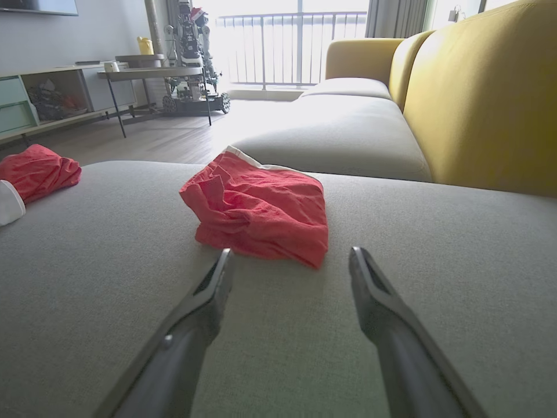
What distance is the garment near x=256, y=202 from the camera at in cm? Answer: 29.9
What distance is the sofa armrest near x=359, y=57 from the camera at in cm? Answer: 258.2
What distance is the yellow backrest near x=532, y=102 from the camera at in cm? Answer: 50.6
How wide should I open the fingers to get around the garment near x=256, y=202 in cm? Answer: 15.2
